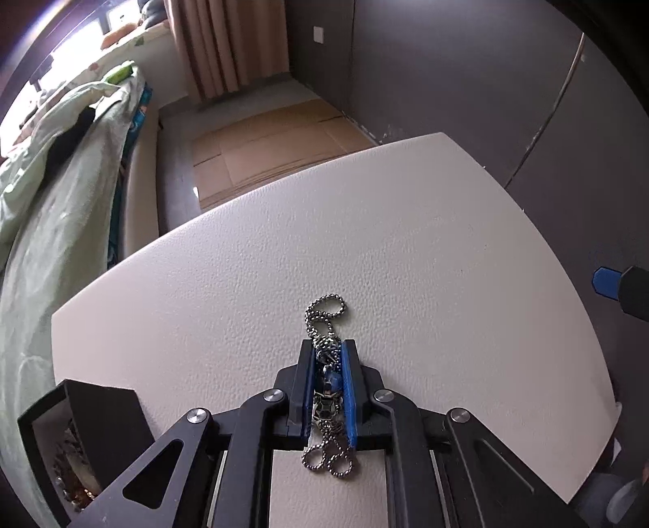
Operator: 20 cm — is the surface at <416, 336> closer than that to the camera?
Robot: yes
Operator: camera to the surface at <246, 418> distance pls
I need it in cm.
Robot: The camera is 6.2 cm from the surface at <246, 418>.
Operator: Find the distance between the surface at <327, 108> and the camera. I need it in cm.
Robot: Around 93.1 cm.
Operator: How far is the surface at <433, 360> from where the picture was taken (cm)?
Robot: It's roughly 11.9 cm from the lens.
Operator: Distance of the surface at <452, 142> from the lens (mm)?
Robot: The camera is 189 mm from the surface at <452, 142>.
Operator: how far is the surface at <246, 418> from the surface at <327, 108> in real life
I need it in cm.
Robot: Roughly 120.0 cm.
